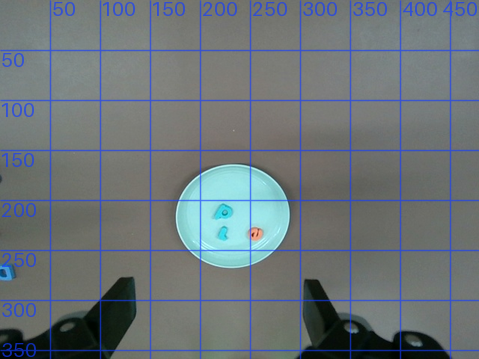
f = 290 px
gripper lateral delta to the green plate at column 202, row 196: left 5.4 cm
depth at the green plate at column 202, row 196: 50.7 cm
